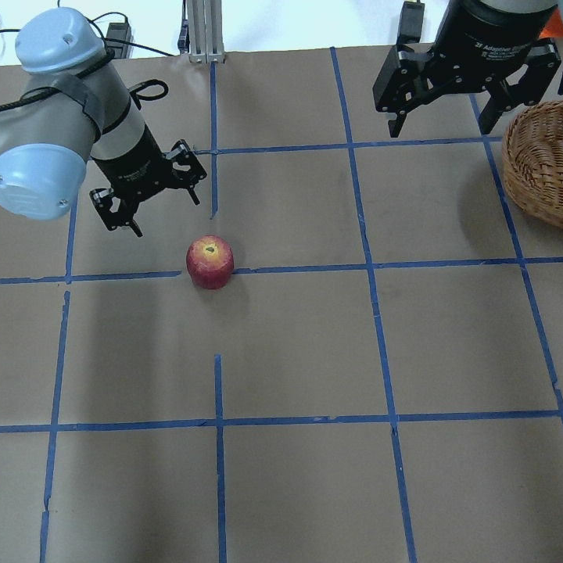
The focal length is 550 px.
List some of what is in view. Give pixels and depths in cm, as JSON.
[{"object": "red yellow apple", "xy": [209, 258], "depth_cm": 83.1}]
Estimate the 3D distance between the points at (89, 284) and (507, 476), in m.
0.668
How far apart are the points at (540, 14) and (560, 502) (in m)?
0.621
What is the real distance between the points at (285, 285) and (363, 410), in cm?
21.9
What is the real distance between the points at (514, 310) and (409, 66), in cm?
51.8
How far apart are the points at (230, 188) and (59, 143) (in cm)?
50.6
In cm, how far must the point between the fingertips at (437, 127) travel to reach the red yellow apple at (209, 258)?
37.4
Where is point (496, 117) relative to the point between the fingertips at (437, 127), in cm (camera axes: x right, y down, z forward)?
4.5, 0.0, -3.2
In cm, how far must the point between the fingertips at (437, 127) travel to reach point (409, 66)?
11.6
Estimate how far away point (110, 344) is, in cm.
84.1
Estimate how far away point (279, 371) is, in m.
0.809
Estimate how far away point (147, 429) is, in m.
0.785
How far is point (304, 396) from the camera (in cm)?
79.3
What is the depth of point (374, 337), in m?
0.828
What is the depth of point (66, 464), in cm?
77.2
